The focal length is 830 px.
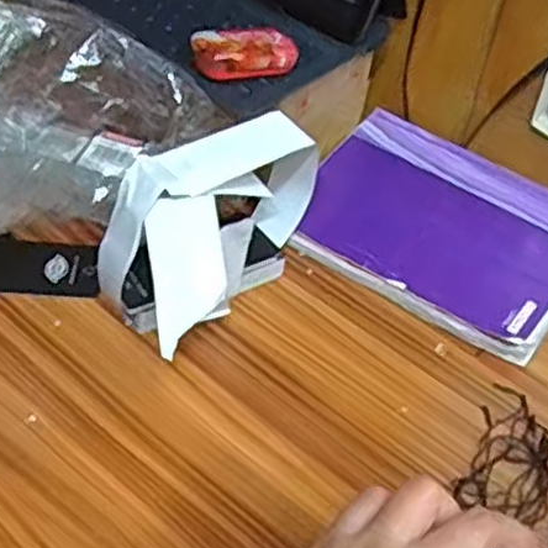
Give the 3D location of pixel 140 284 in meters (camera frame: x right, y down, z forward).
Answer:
(-0.082, 0.006, 0.512)

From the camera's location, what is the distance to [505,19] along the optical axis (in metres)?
0.585

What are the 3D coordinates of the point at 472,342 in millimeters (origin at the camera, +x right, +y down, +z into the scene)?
(129, 44, 541)

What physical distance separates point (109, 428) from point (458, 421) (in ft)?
0.675

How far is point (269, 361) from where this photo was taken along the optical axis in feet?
1.725

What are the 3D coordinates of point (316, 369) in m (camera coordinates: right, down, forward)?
(0.027, 0.060, 0.526)

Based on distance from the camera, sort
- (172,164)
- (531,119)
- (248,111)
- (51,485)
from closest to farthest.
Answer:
(51,485), (172,164), (248,111), (531,119)

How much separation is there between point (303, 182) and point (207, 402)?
16.7 centimetres

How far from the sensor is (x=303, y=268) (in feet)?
1.884

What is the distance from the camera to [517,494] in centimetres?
46.4

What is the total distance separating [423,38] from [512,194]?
0.455 feet

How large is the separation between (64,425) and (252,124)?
21.8 cm

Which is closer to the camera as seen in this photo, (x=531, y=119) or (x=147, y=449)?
(x=147, y=449)

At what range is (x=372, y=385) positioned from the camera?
0.520 meters

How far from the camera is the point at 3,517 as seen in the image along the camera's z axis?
42.9cm

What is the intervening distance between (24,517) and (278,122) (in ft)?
0.924

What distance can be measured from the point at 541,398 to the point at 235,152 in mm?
243

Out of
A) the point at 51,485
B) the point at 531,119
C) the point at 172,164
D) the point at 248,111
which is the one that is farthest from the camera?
the point at 531,119

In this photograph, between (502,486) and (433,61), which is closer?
(502,486)

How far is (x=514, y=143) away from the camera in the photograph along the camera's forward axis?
24.38 inches

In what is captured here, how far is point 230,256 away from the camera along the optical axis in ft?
1.672

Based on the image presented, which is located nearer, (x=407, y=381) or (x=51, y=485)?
(x=51, y=485)

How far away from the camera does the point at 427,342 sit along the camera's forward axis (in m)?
0.545
